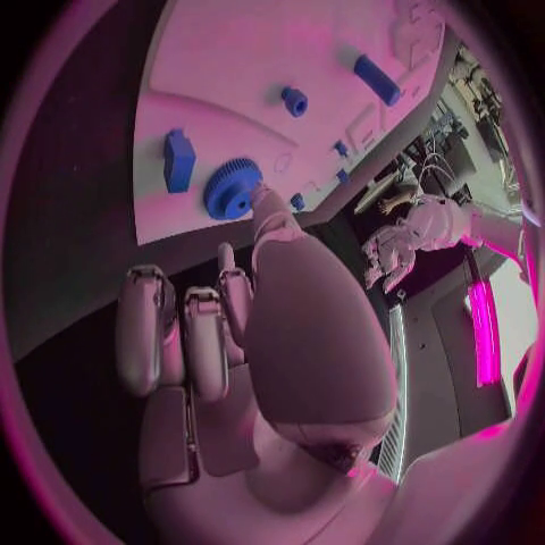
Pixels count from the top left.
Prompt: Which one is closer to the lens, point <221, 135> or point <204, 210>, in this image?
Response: Going with point <221, 135>.

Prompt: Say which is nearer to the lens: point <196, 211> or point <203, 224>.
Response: That would be point <196, 211>.

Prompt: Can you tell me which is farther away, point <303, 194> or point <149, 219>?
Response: The farther one is point <303, 194>.

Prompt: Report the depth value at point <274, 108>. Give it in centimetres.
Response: Maybe 8.6 cm.

